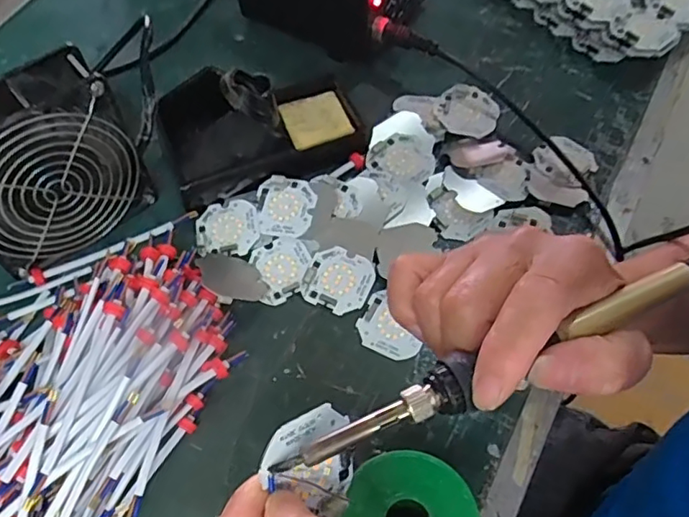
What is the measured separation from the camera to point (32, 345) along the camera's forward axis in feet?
1.228

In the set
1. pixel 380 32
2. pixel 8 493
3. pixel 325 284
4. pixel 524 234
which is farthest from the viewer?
pixel 380 32

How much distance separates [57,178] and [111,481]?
0.642ft

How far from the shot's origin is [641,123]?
505mm

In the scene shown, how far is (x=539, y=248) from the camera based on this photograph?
0.772ft

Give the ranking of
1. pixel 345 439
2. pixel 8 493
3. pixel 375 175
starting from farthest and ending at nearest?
pixel 375 175
pixel 8 493
pixel 345 439

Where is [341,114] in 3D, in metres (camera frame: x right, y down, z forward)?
(-0.003, -0.113, 0.479)

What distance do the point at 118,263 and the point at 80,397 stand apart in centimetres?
8.9

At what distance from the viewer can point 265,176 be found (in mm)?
453

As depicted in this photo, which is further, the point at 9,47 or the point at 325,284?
the point at 9,47

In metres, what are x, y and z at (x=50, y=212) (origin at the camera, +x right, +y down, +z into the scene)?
(-0.197, -0.030, 0.388)

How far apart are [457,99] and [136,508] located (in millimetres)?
393

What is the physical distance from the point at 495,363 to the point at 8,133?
0.303 meters

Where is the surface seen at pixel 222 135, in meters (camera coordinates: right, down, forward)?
(-0.095, -0.093, 0.457)

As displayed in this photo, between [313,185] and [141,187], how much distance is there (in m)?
0.130

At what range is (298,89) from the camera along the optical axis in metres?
0.489

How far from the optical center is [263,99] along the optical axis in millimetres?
419

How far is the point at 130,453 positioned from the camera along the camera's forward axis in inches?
13.11

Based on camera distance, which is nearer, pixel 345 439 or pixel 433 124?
pixel 345 439

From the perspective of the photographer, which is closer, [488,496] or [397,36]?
[488,496]

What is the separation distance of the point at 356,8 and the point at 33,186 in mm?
287

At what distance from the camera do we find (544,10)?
0.566m

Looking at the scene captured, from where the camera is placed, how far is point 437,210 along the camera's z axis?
1.460ft
